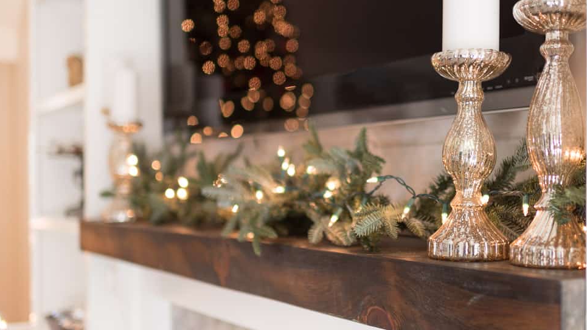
How much length does the candle holder base at column 468, row 160 have?
A: 31 cm
B: 20 cm
Answer: A
